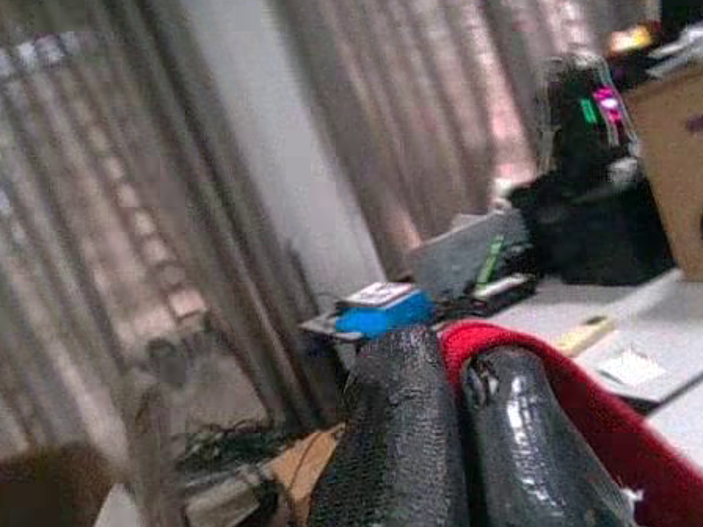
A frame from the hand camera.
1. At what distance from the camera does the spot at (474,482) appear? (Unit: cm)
6.5 cm.
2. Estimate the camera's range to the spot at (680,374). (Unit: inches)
30.5 in.
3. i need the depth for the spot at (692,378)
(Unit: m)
0.756 m.
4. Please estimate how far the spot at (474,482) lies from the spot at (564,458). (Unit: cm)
1.0 cm.
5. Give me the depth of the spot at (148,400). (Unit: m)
1.229 m.
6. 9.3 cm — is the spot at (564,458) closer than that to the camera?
Yes.
